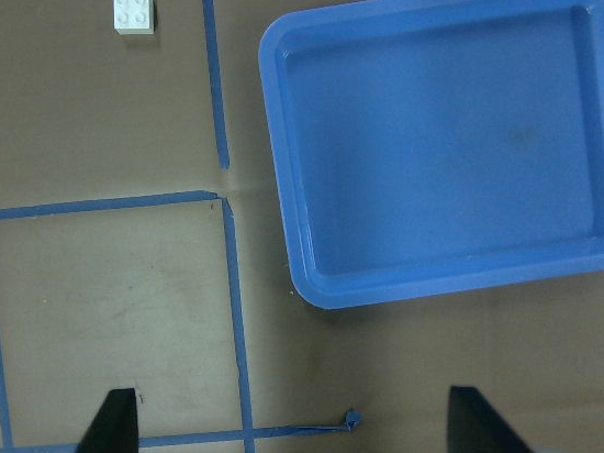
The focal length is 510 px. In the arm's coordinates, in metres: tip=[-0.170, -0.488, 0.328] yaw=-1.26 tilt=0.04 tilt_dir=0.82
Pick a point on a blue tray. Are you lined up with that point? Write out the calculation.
Blue tray: pixel (434, 115)
Going straight down, the gripper lands at: (275, 245)
Gap right in the picture: about 0.151 m
Gap up in the picture: about 0.123 m
Picture right, in the arm's axes = (cos(yaw), sin(yaw)) = (cos(-1.26), sin(-1.26)) = (0.306, -0.952)
Picture up, in the arm's axes = (-sin(yaw), cos(yaw)) = (0.952, 0.306)
Move = gap right * picture right + gap up * picture up = 0.151 * (0.306, -0.952) + 0.123 * (0.952, 0.306) = (0.163, -0.106) m
Target = tip + move = (-0.170, -0.488) + (0.163, -0.106) = (-0.007, -0.594) m
Length of the move = sqrt(0.163^2 + (-0.106)^2) = 0.194 m
Lined up (within 0.02 m)? 0.194 >= 0.02, so no
